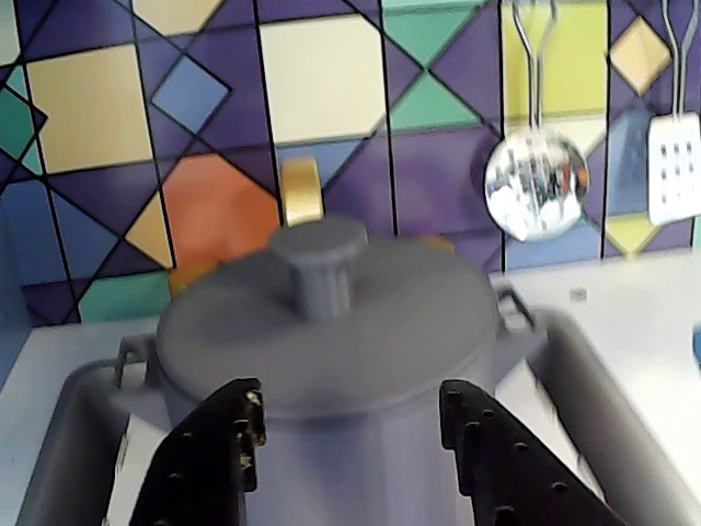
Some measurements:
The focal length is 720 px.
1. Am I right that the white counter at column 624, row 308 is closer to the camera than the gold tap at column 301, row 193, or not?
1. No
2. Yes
1. No
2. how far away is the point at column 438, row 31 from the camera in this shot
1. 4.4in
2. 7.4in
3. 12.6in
3. 12.6in
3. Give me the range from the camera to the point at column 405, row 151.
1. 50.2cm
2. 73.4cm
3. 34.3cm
3. 34.3cm
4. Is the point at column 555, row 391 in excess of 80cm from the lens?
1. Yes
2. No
2. No
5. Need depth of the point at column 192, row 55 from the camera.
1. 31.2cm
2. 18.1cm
1. 31.2cm
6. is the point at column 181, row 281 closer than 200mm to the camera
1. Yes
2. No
2. No
